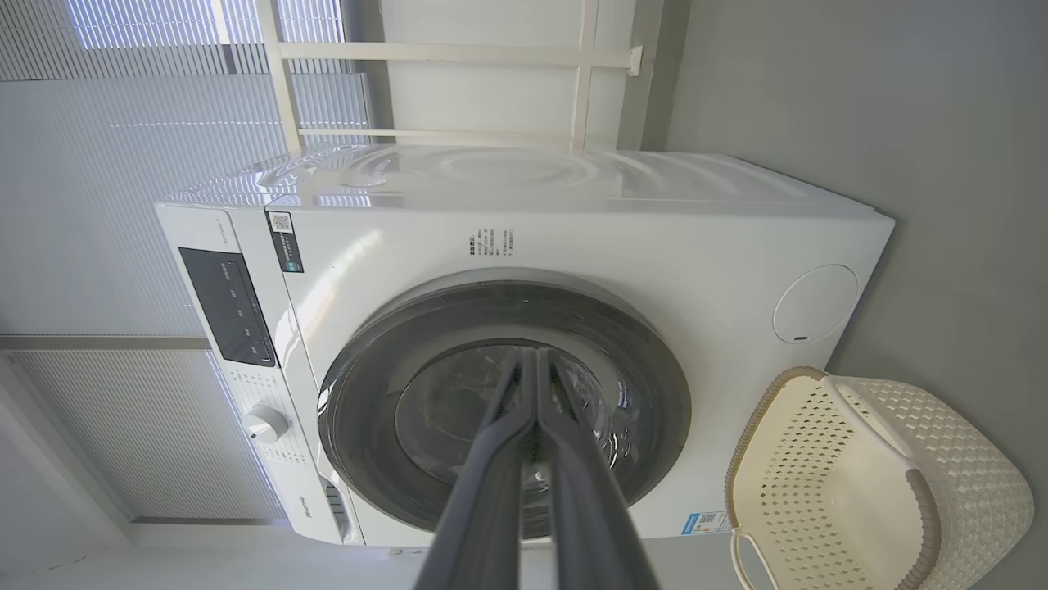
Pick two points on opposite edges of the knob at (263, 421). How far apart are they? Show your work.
Real size ≈ 5.1 cm
Edge pixels: (251, 409), (278, 438)
Apparent size = √((278 - 251)² + (438 - 409)²) = 40 px
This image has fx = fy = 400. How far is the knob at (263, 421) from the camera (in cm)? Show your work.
Distance from the camera = focal length · real size / apparent size = 400 · 5.1 / 40 = 51.0 cm
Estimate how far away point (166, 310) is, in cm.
136.8
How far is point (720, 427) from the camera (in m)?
0.560
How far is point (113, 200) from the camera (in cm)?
117.9
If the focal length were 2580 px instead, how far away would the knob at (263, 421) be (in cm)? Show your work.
Distance from the camera = focal length · real size / apparent size = 2580 · 5.1 / 40 = 328.9 cm
